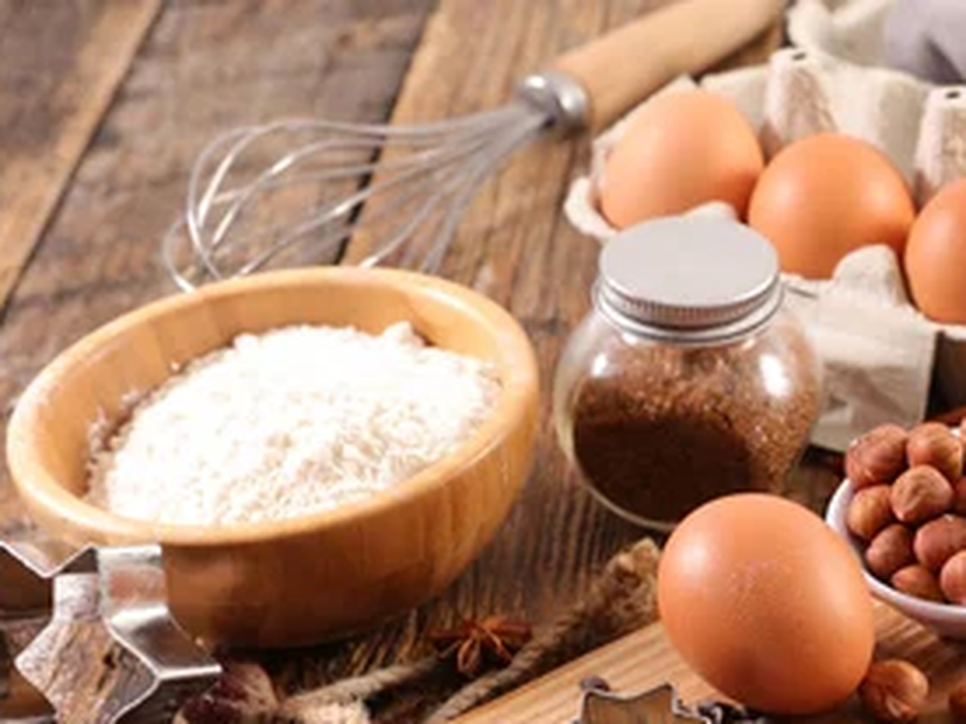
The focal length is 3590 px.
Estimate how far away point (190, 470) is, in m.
0.91
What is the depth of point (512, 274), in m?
1.10
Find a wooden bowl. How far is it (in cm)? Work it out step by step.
Pixel: (323, 543)
Edges: (8, 445), (526, 459)
Size in pixels = √((526 - 8)² + (459 - 445)²) = 518 px
Physical size ≈ 13.2 cm
Distance = focal length × physical size / size in pixels = 3590 × 13.2 / 518 = 91.5 cm
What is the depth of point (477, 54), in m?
1.23
